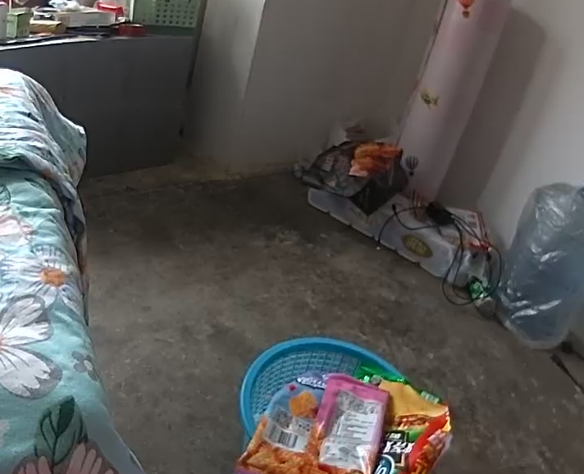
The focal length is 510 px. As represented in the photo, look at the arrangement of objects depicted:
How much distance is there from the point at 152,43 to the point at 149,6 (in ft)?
0.397

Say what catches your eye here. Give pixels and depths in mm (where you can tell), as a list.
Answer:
- grey cabinet (104, 83): 1205 mm
- water jug (554, 258)

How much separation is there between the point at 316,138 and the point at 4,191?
1.413 m

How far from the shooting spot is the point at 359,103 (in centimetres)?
170.1

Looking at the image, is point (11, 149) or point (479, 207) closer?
point (11, 149)

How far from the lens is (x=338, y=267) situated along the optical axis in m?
1.257

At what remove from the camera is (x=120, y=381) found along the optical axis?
0.788 m

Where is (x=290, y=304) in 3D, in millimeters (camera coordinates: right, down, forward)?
(-2, 145, 1080)

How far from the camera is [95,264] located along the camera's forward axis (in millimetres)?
1029

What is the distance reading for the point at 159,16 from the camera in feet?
4.171

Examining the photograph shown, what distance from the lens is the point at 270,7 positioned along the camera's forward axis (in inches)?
50.62

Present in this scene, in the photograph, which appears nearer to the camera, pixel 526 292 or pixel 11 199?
pixel 11 199

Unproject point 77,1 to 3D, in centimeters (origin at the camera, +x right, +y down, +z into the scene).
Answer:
(-58.9, -74.1, 129.9)

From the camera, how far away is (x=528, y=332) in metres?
1.233

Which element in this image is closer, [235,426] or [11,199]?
[11,199]

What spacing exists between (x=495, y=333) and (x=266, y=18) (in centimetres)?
101.9

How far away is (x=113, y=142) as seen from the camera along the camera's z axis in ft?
4.330

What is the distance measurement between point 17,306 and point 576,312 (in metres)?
1.358
